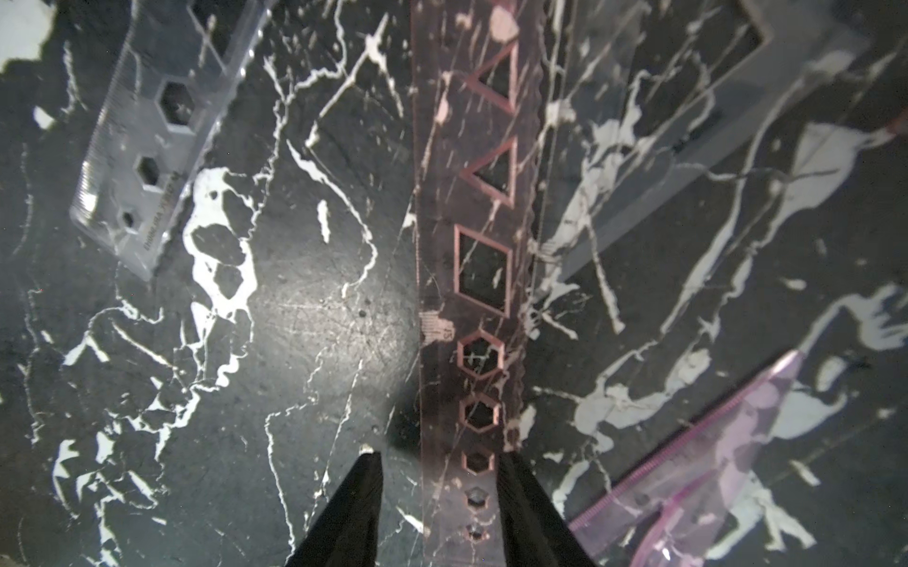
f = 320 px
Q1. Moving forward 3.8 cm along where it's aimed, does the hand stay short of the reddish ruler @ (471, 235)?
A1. no

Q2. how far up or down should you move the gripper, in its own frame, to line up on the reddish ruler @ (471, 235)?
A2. up by 6.0 cm

